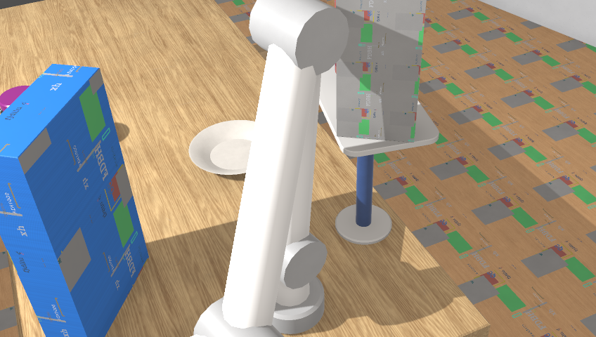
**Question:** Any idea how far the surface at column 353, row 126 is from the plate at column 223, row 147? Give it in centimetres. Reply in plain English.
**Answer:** That's roughly 41.6 centimeters.

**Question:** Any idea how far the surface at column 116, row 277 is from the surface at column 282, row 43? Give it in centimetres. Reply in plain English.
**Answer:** That's roughly 41.1 centimeters.

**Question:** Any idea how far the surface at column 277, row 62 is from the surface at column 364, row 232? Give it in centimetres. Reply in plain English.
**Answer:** That's roughly 40.4 centimeters.

